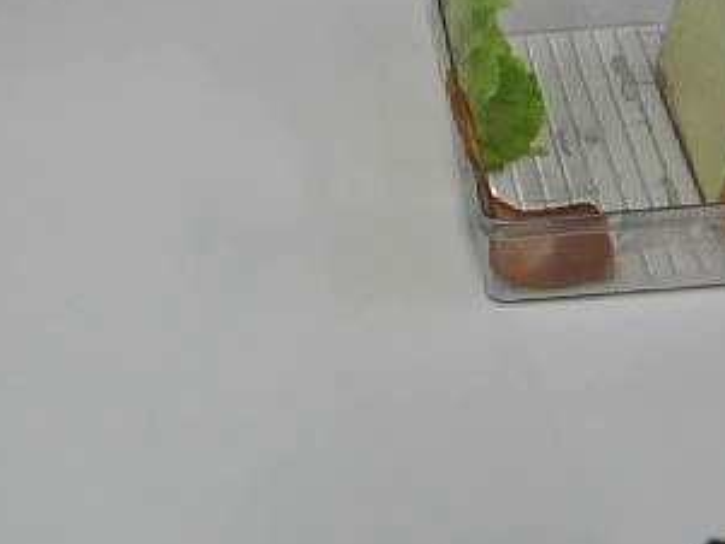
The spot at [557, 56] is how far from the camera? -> 581 millimetres.
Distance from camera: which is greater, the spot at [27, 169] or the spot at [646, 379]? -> The spot at [27, 169].
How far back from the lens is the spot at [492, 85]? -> 483 millimetres.
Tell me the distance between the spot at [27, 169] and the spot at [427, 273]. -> 188 millimetres.
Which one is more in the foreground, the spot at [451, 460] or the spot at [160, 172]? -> The spot at [451, 460].
